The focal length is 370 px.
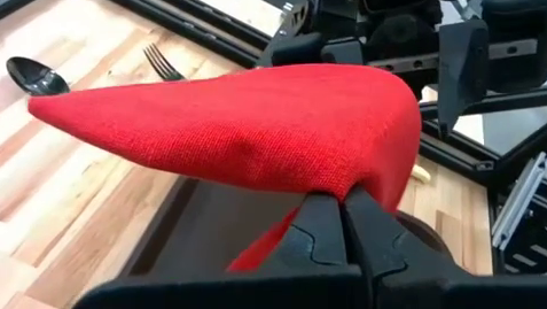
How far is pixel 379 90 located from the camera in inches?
5.72

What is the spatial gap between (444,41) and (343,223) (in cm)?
17.5

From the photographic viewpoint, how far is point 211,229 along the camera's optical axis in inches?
16.10

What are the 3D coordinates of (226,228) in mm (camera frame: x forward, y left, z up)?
(414, 50, -79)

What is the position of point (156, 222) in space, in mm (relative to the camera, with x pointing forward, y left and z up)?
(385, 115, -67)

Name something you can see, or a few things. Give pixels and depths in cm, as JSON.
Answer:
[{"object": "napkin", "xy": [344, 183], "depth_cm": 10.0}]

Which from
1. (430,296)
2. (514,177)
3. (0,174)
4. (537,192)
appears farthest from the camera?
(537,192)

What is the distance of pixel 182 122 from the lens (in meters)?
0.122

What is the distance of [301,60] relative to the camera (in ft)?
0.879

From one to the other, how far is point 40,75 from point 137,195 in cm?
17.7

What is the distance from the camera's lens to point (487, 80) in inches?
9.28

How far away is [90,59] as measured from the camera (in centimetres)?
48.6

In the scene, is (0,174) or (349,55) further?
(0,174)

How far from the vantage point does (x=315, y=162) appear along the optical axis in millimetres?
103

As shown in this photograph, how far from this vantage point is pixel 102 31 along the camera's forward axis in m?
0.516

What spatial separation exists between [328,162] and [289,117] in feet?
0.075

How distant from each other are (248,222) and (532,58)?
0.314 meters

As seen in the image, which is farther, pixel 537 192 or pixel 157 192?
pixel 537 192
